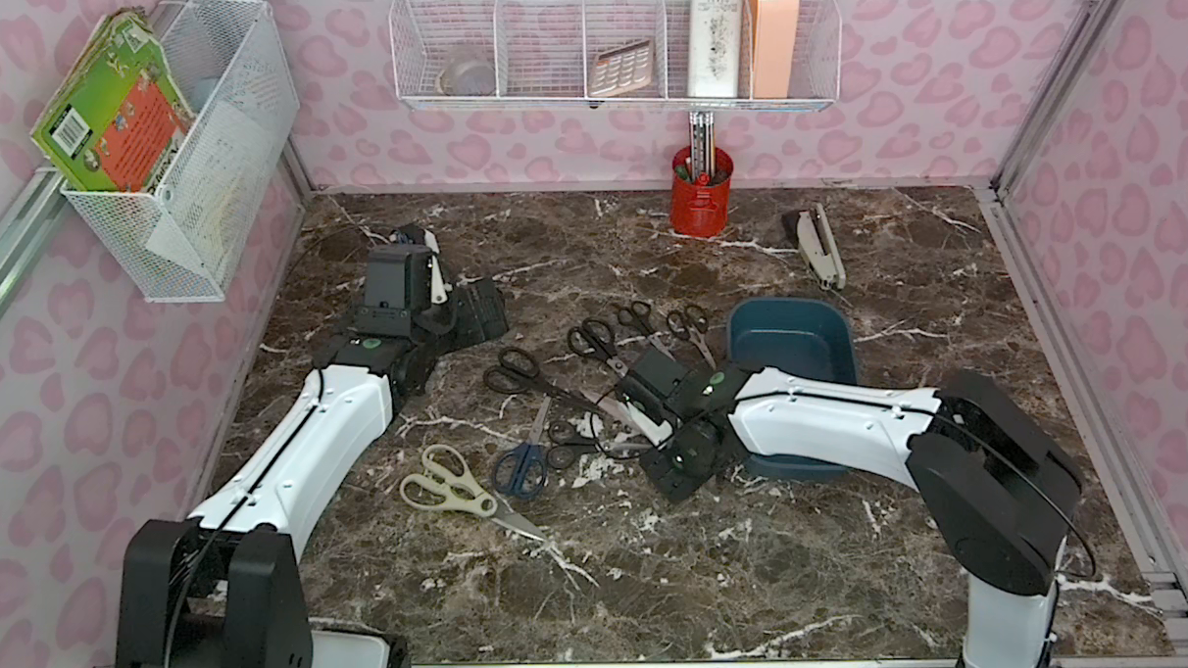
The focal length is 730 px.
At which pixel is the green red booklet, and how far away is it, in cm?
(117, 120), 73.3 cm
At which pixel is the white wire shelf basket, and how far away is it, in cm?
(683, 27), 95.7 cm
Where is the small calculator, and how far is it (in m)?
(629, 69), 0.952 m
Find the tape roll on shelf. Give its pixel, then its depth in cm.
(467, 75), 94.4 cm
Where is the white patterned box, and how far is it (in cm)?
(715, 17), 94.0 cm
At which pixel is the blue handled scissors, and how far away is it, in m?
(521, 472), 0.911 m
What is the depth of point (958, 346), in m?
1.032
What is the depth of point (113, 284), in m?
0.810
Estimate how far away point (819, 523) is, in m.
0.878
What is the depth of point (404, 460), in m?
0.932
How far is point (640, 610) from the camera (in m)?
0.818
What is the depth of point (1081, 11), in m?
1.021
